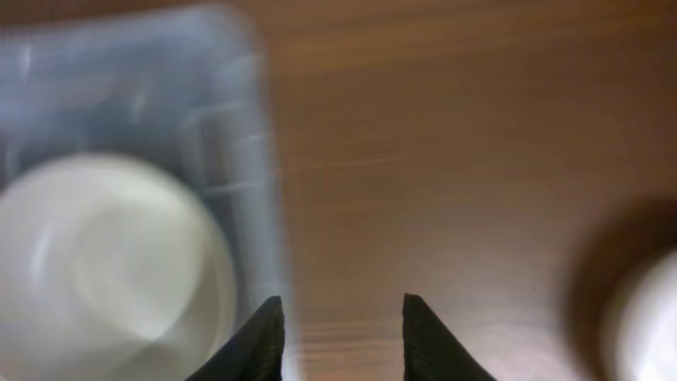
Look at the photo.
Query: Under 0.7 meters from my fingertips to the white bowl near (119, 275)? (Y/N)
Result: Y
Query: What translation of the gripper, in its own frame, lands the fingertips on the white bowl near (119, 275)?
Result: 0.198 meters to the left, 0.129 meters down and 0.176 meters forward
